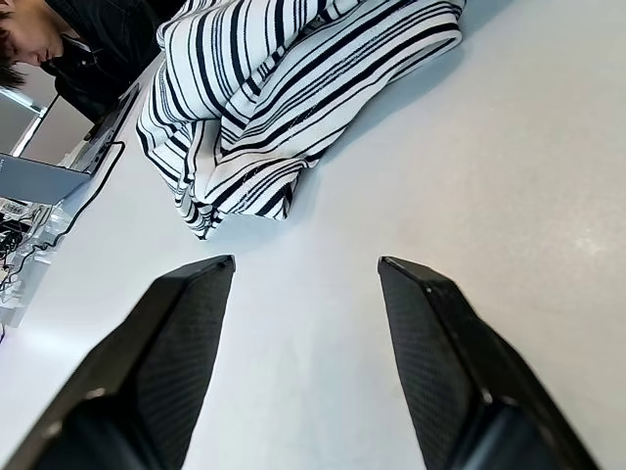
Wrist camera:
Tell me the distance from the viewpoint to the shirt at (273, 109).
0.195 m

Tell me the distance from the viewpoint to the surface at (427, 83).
0.157 m

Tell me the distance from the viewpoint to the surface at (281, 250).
0.169 m

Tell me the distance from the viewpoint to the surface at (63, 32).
0.804 m

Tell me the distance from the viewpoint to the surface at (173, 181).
0.232 m

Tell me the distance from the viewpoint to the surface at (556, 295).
0.097 m

